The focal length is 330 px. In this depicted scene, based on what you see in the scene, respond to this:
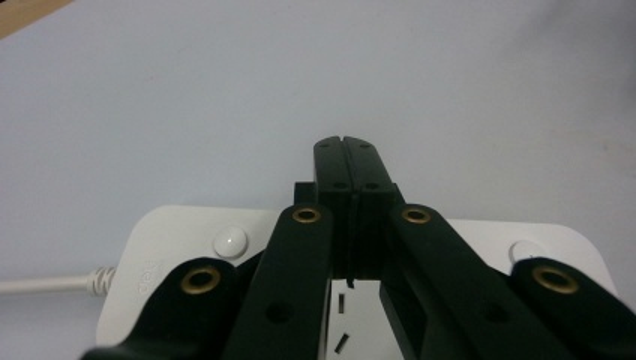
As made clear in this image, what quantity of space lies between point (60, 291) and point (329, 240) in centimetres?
15.0

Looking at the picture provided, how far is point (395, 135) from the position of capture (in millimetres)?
211

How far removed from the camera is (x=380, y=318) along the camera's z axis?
0.416 feet

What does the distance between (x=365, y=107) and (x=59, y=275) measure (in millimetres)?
202

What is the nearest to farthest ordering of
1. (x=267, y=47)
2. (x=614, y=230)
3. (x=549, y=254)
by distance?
1. (x=549, y=254)
2. (x=614, y=230)
3. (x=267, y=47)

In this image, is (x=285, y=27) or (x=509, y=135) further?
(x=285, y=27)

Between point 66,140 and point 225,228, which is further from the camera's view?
point 66,140

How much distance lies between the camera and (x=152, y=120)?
8.76 inches

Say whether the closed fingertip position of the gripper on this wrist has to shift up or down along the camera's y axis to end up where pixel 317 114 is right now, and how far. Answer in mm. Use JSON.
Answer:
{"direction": "up", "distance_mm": 40}

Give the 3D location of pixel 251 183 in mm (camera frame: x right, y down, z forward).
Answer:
(-40, 2, 194)

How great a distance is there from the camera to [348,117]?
22.0 cm

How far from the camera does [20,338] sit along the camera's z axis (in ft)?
0.500

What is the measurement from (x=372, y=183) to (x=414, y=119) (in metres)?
0.149

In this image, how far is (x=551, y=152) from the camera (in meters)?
0.202

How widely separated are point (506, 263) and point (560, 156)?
0.107 meters

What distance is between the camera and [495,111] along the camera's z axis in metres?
0.220

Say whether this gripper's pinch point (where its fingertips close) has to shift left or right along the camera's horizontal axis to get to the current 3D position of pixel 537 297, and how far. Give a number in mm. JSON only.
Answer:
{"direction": "right", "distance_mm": 33}

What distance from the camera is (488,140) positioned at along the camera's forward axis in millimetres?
208

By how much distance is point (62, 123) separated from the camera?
22.4 centimetres

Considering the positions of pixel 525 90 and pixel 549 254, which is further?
pixel 525 90

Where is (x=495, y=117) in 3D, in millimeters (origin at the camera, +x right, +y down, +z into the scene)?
(119, -42, 218)

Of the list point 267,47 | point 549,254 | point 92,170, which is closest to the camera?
point 549,254

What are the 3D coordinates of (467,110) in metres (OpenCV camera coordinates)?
(0.102, -0.048, 0.221)

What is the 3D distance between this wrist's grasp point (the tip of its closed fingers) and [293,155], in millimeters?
99

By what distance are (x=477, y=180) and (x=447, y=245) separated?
5.76 inches

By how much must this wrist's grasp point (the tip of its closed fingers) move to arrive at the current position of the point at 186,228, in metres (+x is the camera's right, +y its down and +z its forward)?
(-0.064, 0.027, 0.039)

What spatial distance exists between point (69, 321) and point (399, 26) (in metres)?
0.297
